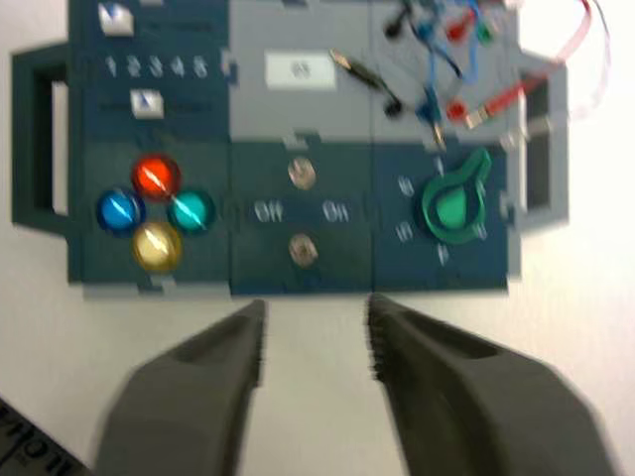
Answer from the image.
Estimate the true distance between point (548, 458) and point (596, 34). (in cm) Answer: 47
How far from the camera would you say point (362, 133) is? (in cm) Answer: 30
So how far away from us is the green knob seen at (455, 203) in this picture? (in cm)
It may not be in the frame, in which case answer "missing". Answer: 29
